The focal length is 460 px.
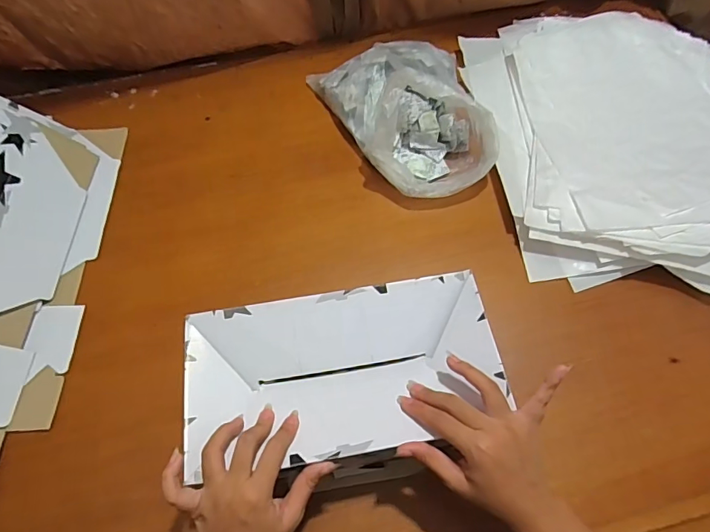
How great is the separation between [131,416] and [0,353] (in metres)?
0.155

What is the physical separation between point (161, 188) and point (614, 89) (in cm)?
63.2

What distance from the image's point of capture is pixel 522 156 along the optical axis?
60.9 centimetres

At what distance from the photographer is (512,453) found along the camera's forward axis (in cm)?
35.6

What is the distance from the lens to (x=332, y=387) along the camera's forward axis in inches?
17.16

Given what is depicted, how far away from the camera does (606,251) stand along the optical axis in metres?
0.531

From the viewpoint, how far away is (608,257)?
0.535 m

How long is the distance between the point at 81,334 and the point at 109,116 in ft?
1.096

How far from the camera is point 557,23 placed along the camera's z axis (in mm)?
683

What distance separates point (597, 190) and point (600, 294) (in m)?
0.125

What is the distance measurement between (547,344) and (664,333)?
0.430 feet

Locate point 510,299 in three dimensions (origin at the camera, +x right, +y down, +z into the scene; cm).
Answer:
(18.5, 4.0, 55.1)

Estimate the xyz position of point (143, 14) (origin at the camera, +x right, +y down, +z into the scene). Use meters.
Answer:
(-0.284, -0.338, 0.616)

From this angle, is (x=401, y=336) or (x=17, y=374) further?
(x=17, y=374)

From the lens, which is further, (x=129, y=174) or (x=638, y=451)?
(x=129, y=174)

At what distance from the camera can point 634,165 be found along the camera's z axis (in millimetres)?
580

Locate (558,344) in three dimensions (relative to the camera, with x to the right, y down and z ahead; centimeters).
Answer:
(23.0, 8.8, 52.3)

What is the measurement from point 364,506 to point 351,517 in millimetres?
16

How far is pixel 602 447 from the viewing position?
0.470m

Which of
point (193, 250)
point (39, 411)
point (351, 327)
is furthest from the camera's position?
point (193, 250)

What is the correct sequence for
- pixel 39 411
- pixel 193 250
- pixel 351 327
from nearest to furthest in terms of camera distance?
1. pixel 351 327
2. pixel 39 411
3. pixel 193 250

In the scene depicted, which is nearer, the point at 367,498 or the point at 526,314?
the point at 367,498

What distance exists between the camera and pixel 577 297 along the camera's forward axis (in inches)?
21.35
